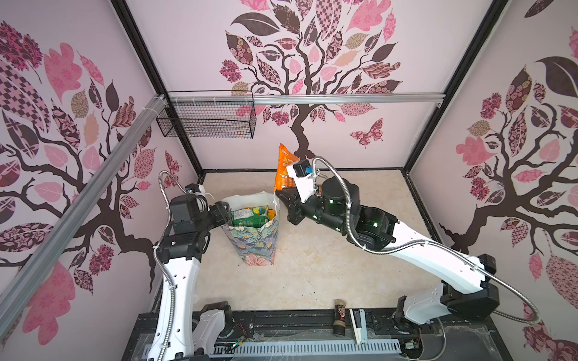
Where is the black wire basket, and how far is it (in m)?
(198, 113), 0.961 m
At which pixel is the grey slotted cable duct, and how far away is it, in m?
(296, 348), 0.713 m
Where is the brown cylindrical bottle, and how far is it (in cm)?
(339, 324), 73.2 cm
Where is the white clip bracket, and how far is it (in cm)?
(361, 336), 70.9 cm
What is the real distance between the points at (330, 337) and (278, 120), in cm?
91.0
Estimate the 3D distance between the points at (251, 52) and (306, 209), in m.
0.67
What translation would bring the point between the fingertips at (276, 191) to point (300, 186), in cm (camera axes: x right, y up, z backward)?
6.2, 1.1, 9.2
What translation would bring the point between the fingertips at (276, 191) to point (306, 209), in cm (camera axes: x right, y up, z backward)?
7.7, -4.0, 7.9
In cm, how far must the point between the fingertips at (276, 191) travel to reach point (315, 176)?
15.1
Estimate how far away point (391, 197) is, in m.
1.11
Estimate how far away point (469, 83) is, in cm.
85.5
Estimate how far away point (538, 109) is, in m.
0.61
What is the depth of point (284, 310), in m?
0.80
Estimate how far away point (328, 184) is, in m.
0.43
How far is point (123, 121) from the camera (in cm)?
70.9
